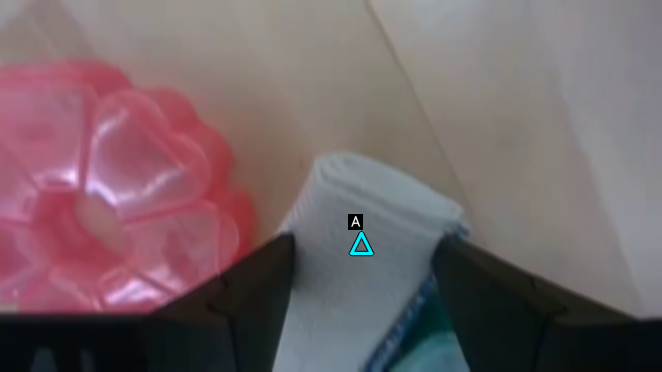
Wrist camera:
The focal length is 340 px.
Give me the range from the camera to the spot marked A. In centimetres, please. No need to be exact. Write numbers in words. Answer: ten centimetres
